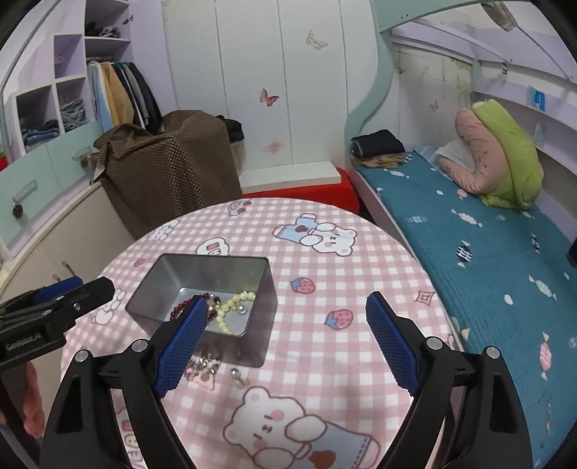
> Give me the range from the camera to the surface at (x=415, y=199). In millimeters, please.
About 972 millimeters.
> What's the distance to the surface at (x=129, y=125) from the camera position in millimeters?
Somewhere near 909 millimeters.
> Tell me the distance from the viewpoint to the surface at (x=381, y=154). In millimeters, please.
It's about 1271 millimeters away.
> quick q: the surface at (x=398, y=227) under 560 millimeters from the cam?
no
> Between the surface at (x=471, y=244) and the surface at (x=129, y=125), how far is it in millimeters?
Close to 1694 millimeters.
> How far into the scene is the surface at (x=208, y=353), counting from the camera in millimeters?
The camera is 198 millimeters from the surface at (x=208, y=353).
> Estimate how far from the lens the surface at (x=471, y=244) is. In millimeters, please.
It's roughly 679 millimeters from the lens.
